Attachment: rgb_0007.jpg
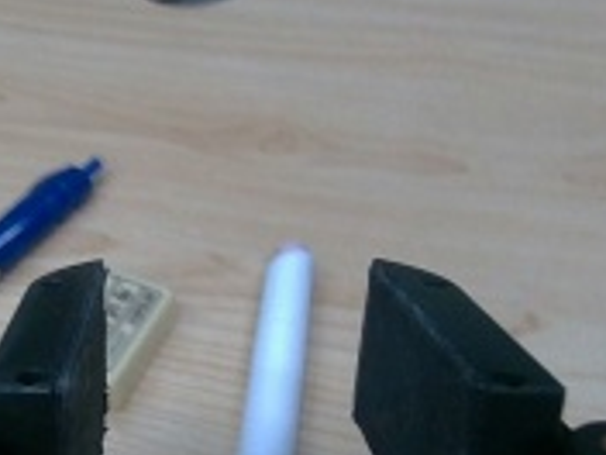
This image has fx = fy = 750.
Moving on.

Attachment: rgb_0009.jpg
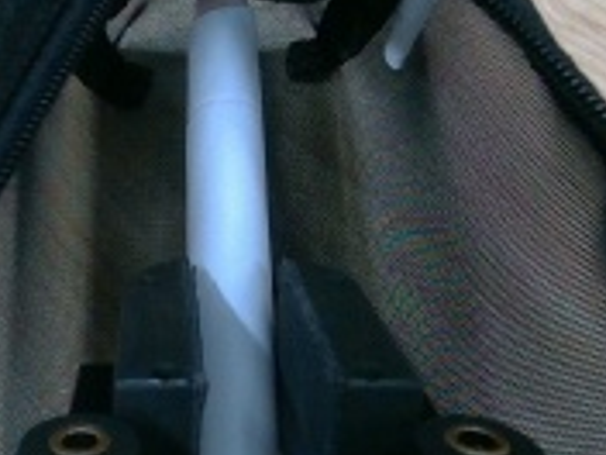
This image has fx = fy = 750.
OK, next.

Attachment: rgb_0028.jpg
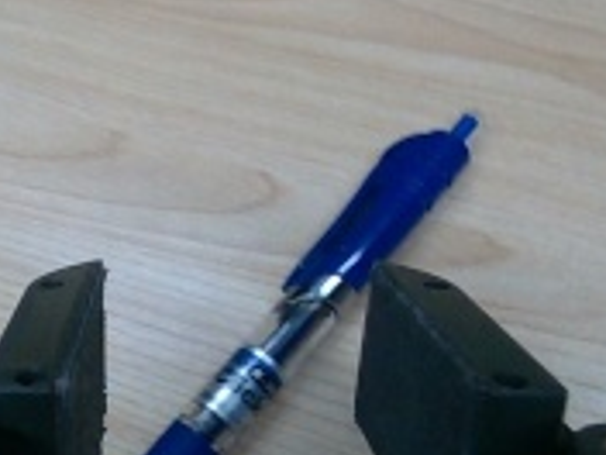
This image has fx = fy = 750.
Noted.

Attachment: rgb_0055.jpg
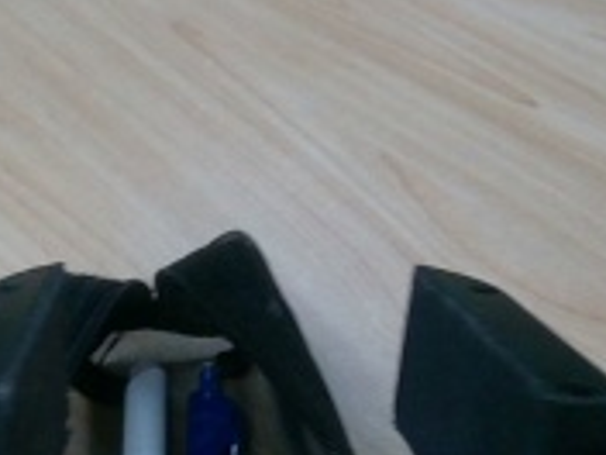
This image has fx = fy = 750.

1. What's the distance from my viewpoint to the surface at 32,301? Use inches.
3.5 in
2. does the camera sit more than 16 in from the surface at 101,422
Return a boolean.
False
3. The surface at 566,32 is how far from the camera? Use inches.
13.2 in
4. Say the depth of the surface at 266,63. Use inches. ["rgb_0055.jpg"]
12.7 in
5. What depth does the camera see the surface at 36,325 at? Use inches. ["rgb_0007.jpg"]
3.3 in
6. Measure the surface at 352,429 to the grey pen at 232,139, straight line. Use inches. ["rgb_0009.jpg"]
2.4 in
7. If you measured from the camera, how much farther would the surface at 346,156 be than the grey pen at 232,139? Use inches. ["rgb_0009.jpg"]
1.5 in
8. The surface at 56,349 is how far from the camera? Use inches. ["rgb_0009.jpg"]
5.5 in
